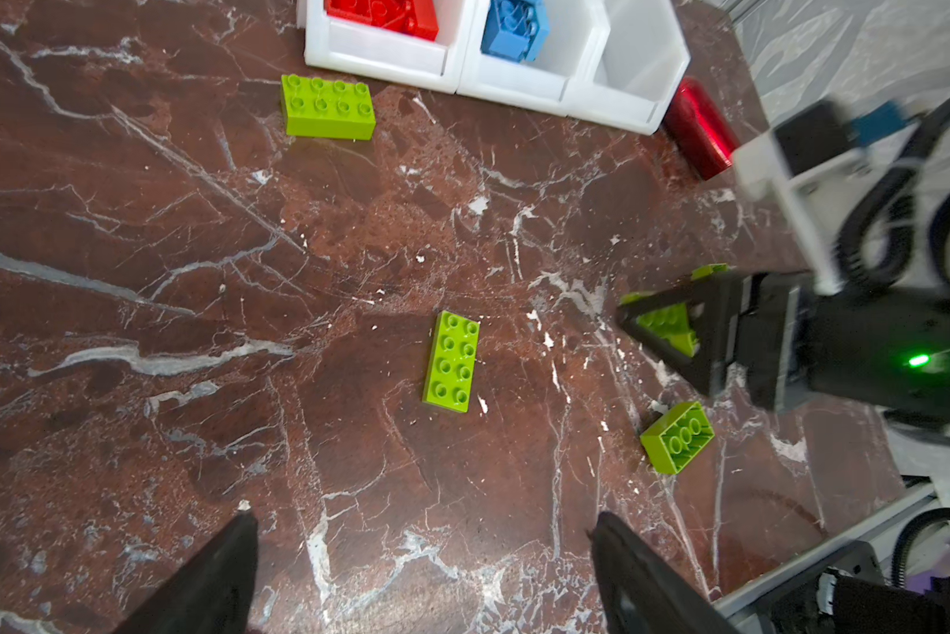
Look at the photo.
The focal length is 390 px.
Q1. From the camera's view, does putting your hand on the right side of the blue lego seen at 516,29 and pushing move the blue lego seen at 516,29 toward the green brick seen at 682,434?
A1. no

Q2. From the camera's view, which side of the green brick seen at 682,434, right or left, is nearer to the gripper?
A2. left

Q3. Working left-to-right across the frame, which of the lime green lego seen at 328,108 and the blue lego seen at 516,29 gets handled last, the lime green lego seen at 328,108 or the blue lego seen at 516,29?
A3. the blue lego

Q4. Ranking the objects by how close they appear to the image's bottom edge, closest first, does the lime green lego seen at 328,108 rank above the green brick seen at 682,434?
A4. no

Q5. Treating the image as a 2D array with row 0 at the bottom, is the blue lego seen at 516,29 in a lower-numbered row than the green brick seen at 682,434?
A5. no

